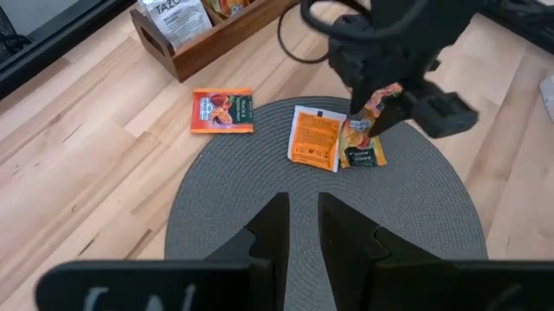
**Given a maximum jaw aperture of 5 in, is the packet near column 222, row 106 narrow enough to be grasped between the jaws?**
yes

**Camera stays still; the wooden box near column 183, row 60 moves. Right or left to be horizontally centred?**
right

